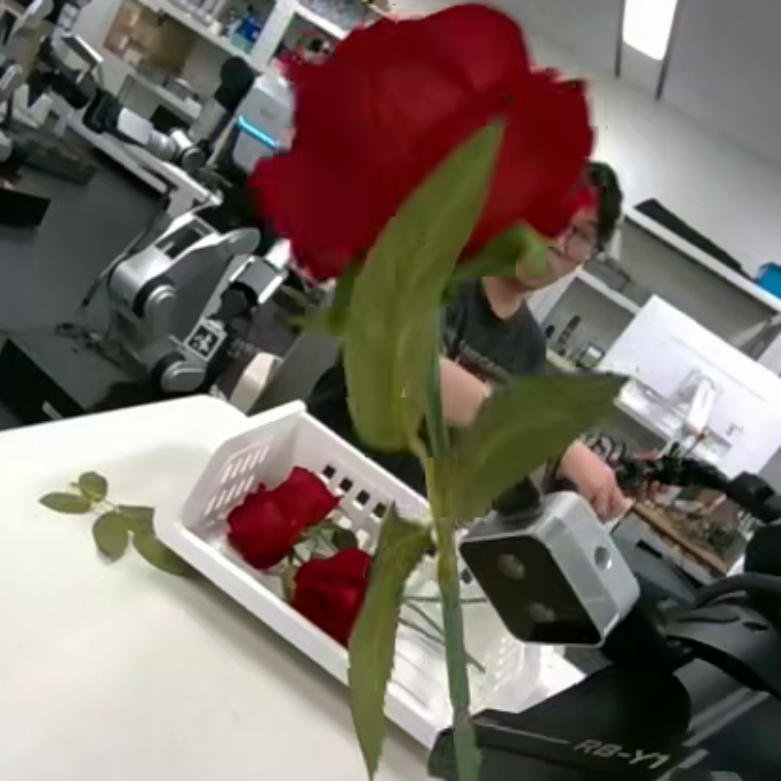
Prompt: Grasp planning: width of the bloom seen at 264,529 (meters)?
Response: 0.059 m.

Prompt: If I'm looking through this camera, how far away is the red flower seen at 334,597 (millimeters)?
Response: 644 mm.

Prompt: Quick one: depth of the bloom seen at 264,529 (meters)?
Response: 0.709 m.

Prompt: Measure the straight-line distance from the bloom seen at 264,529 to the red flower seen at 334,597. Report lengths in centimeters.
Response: 10.6 cm.

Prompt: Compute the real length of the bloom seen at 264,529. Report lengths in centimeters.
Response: 11.1 cm.

